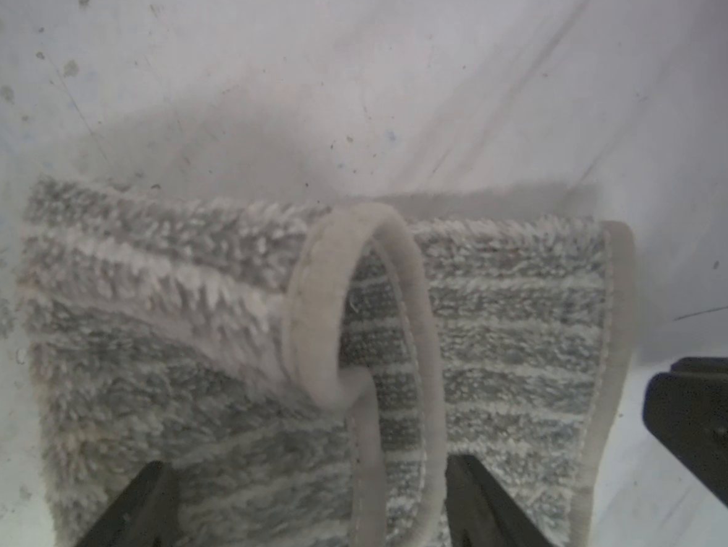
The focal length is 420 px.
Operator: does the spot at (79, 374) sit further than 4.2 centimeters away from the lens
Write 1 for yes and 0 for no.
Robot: 1
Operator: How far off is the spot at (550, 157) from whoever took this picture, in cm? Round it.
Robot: 12 centimeters
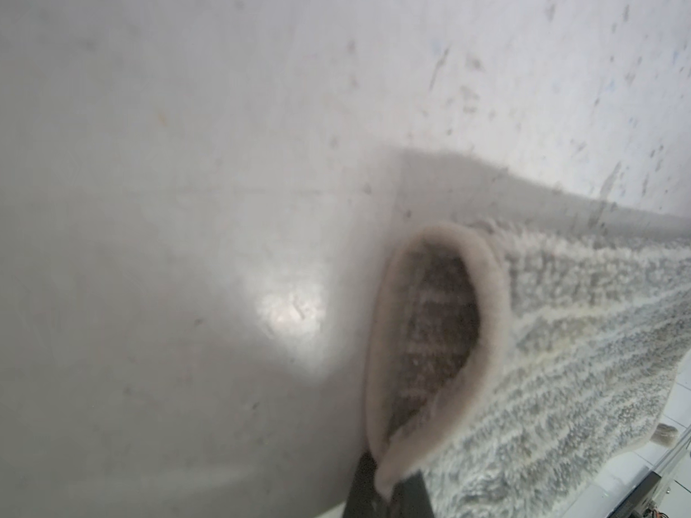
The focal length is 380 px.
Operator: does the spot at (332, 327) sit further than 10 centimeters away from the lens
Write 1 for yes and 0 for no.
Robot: 0
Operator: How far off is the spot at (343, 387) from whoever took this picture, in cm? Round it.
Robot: 8 centimeters
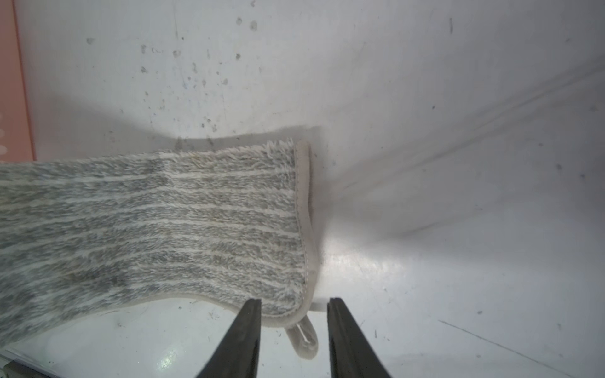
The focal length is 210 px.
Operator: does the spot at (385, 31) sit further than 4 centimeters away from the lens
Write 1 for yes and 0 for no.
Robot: 1
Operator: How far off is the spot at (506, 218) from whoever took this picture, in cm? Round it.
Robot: 11 centimeters
